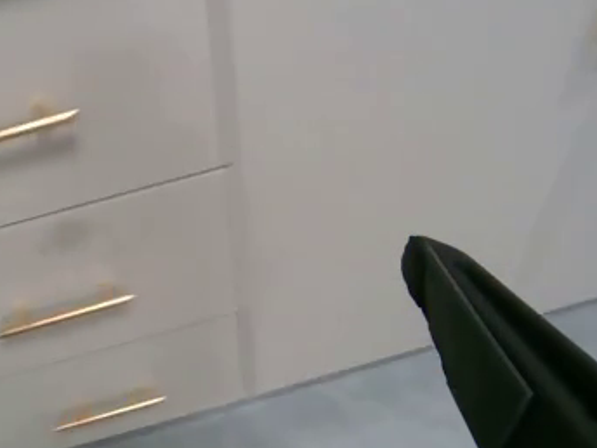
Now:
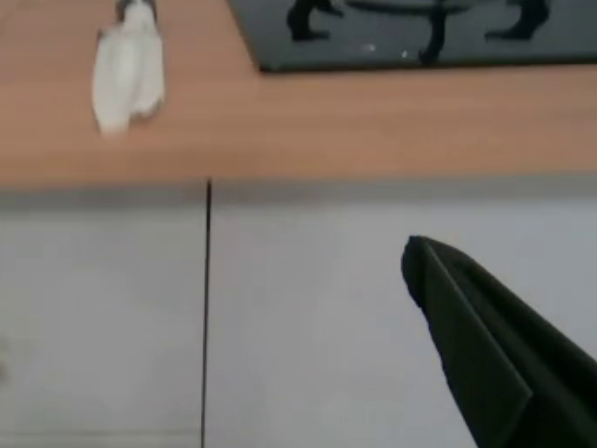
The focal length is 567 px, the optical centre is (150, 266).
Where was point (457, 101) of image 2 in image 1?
out of view
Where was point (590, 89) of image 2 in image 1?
out of view
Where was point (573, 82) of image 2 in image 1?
out of view
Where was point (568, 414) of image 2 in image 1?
on the gripper
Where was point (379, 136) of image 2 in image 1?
out of view
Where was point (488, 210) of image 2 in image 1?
out of view
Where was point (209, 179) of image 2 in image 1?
out of view
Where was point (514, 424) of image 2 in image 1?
on the gripper
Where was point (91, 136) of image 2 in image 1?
out of view
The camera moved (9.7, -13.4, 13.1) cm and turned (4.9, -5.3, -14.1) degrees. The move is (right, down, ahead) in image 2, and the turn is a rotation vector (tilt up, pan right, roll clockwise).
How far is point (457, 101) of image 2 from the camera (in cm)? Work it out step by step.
Match in image 1: out of view, so can't triangulate
Estimated depth ≈ 31.4 cm
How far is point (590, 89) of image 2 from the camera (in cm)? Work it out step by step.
Match in image 1: out of view, so can't triangulate
Estimated depth ≈ 32.0 cm
